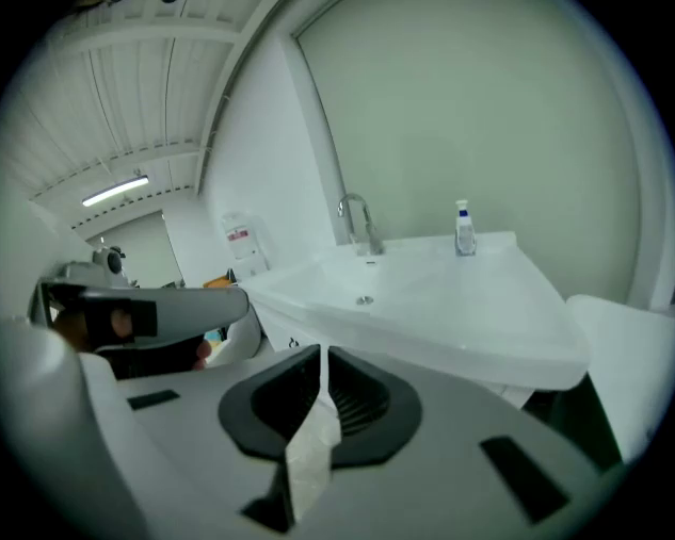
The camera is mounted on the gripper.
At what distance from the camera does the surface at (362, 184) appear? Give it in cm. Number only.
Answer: 78.3
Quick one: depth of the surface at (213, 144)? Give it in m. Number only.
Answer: 1.516
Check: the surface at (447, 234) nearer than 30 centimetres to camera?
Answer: Nope
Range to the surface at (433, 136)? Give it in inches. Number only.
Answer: 19.5
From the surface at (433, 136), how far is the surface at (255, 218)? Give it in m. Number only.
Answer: 1.430
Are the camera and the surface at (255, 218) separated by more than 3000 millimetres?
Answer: Nope
